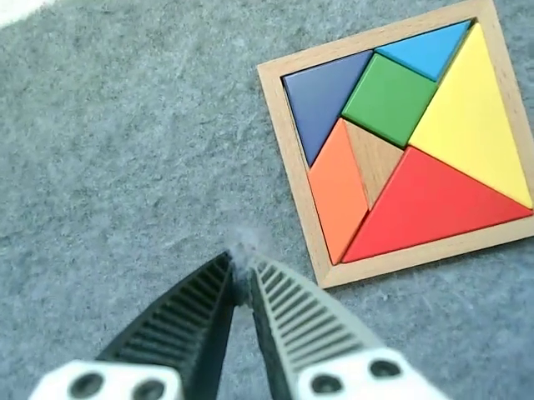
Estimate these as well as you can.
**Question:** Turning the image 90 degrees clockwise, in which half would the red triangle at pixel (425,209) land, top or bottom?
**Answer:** bottom

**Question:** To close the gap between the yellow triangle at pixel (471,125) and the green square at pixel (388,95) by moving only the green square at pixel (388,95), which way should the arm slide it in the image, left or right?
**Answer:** right

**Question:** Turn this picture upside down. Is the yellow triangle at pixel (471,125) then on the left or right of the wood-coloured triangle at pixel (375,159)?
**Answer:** left

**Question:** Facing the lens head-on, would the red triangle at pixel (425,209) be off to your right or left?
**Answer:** left

